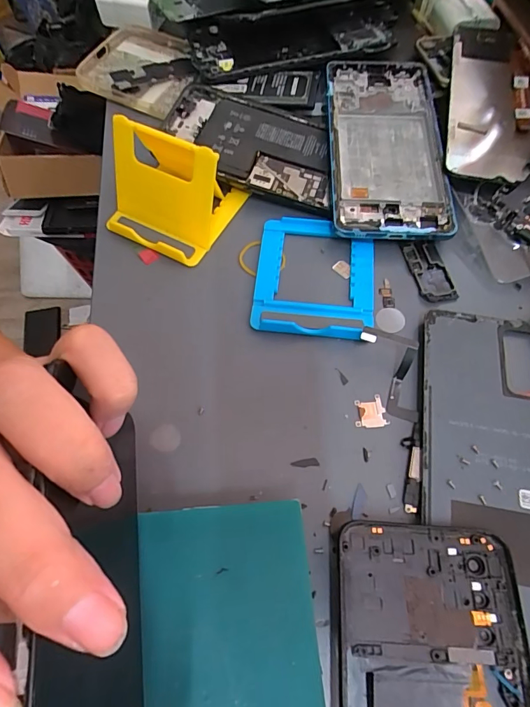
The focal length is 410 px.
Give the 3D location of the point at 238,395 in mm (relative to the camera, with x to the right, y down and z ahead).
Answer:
(-14, 23, 225)

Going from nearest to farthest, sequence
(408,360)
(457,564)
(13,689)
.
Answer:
(13,689), (457,564), (408,360)

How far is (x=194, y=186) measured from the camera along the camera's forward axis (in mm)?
245

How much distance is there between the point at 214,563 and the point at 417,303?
0.178m

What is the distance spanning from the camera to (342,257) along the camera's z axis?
260 millimetres

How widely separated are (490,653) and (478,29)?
40.5cm

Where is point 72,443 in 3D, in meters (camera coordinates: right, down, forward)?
(-0.054, 0.025, 0.116)

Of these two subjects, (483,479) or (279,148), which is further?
(279,148)

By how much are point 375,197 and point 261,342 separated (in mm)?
122

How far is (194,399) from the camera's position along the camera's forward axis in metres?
0.224

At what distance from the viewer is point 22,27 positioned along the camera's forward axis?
1712 mm

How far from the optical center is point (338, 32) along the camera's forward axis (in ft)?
1.059

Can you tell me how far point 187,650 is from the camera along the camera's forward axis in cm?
16.0

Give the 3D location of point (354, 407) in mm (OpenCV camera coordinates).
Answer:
(47, 29, 219)

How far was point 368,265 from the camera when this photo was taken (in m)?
0.257

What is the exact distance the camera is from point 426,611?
16.9 centimetres

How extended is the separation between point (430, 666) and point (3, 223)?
0.834 metres

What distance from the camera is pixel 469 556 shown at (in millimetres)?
181

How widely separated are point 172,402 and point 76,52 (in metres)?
1.497

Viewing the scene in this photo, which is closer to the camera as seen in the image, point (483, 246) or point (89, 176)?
point (483, 246)

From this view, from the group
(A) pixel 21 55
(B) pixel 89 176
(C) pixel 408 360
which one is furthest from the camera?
(A) pixel 21 55

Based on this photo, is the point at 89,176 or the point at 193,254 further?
the point at 89,176

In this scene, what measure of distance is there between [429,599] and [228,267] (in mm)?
201
